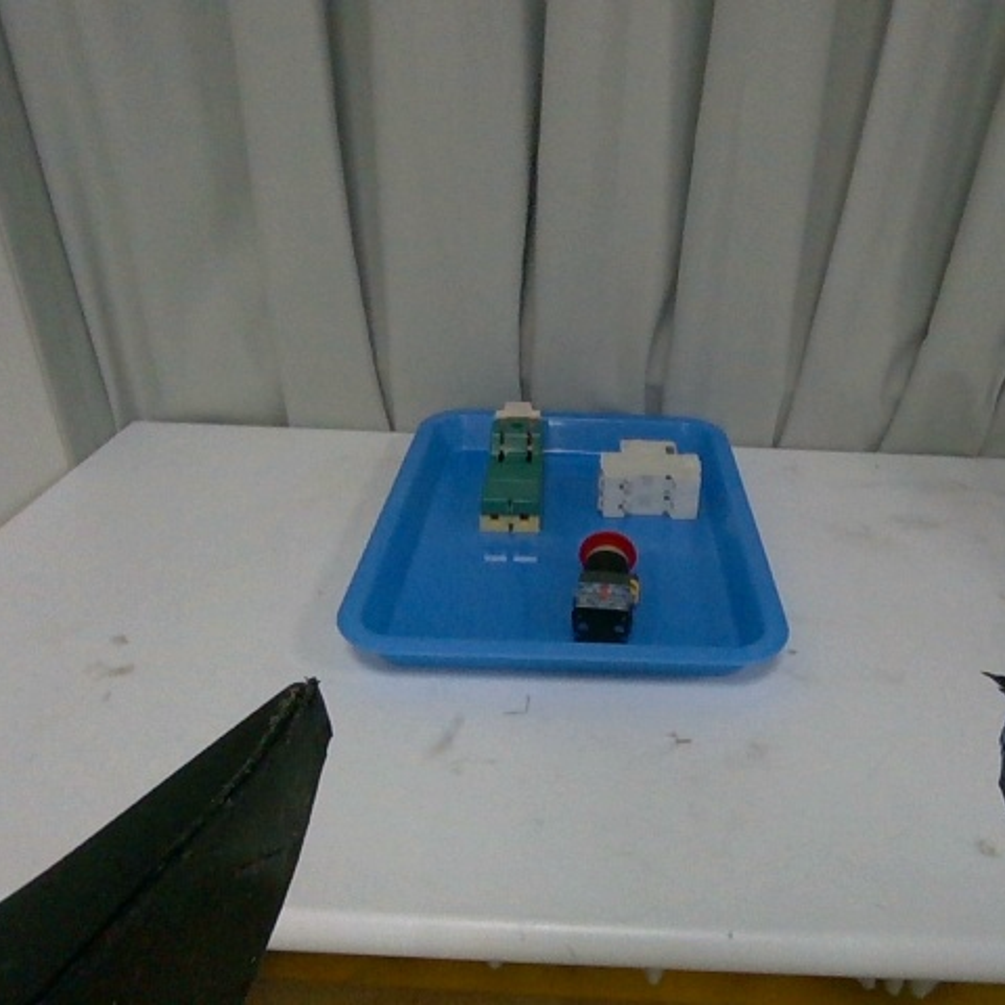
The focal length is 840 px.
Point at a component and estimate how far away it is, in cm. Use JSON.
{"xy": [650, 480], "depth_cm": 62.6}
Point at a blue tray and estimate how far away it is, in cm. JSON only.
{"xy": [444, 595], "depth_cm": 55.1}
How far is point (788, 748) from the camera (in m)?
0.449
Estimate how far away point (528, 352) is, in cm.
70.4
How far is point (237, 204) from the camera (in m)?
0.632
